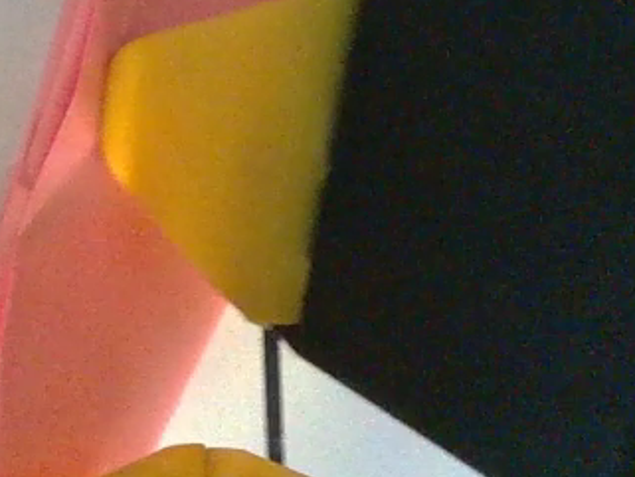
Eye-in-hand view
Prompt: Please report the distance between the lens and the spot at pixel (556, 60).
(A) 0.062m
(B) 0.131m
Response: A

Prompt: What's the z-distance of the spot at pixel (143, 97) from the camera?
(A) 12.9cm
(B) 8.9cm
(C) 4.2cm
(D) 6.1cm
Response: B

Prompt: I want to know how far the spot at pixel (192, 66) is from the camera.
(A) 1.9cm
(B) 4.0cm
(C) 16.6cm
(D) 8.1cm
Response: D

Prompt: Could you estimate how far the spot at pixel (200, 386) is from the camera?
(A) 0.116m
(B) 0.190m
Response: A

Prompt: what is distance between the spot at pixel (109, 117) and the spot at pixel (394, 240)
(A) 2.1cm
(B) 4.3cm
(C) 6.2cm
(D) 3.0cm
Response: B

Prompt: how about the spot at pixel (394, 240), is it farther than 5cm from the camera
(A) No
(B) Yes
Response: B

